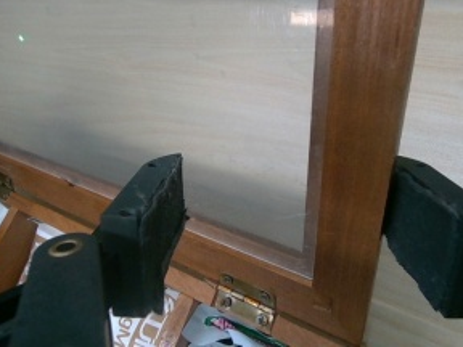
Q: Would the hinge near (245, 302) need a longer hook than the lid to pull it in to the camera? Answer in JSON.
A: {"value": "no"}
Q: Turn the picture a quarter turn counterclockwise: would the hinge be below or above the lid? Answer in JSON.
A: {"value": "above"}
Q: After turning the printed photo 360 degrees, which side of the hinge is the lid on, right or left? Answer in JSON.
A: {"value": "left"}
Q: Would the lid take up more of the picture if it were relocated to the hinge's position? Answer in JSON.
A: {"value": "yes"}
Q: Does a band rising from the image's bottom edge touch the hinge before it touches the lid? Answer in JSON.
A: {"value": "yes"}
